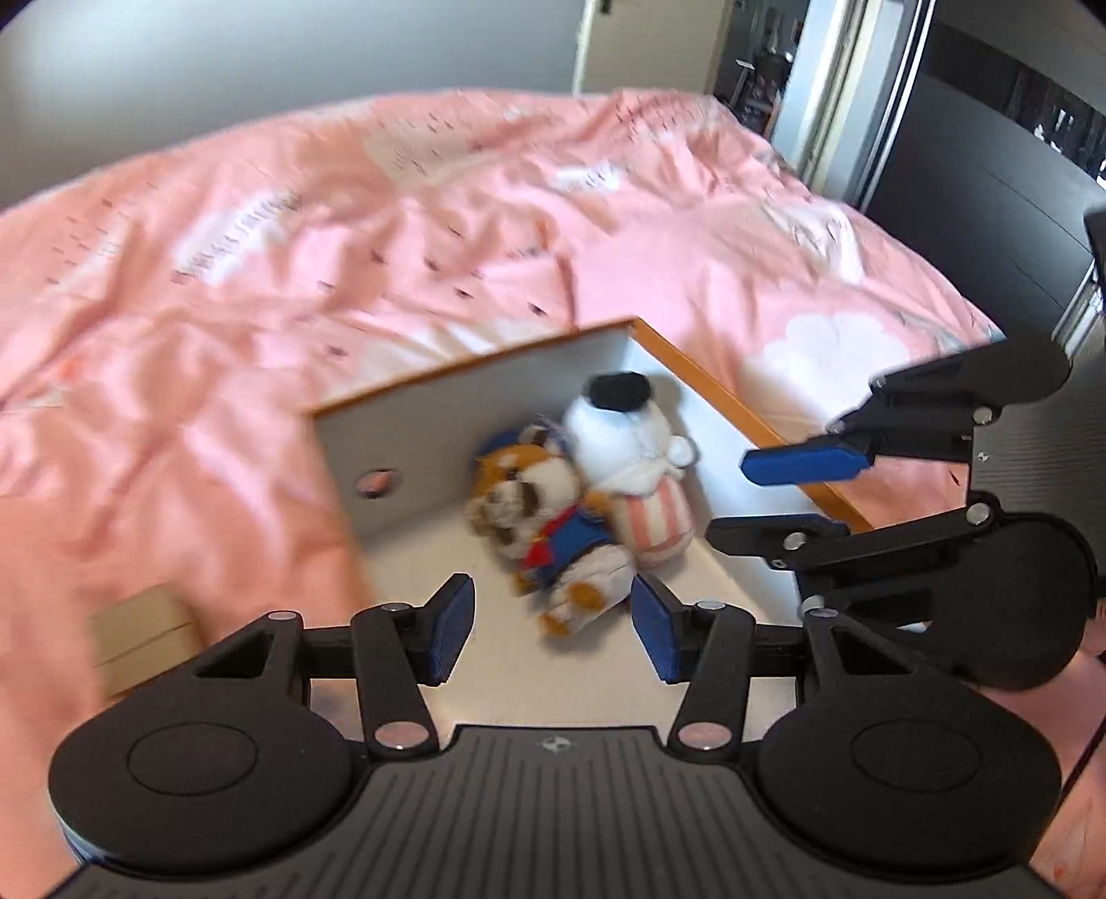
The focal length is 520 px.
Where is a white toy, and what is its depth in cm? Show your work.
Pixel: (628, 453)
Endpoints: (589, 383), (687, 546)
Size in pixels = √((687 - 589)² + (546 - 383)²) = 190 px
Actual size ≈ 11.4 cm
Depth = focal length · actual size / size in pixels = 520 · 11.4 / 190 = 31.2 cm
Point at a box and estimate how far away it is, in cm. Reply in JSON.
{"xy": [416, 432], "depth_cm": 28.3}
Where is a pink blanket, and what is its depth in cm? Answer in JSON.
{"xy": [190, 294], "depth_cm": 43.0}
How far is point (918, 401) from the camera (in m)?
0.154
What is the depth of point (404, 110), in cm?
79.0
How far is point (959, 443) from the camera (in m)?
0.138
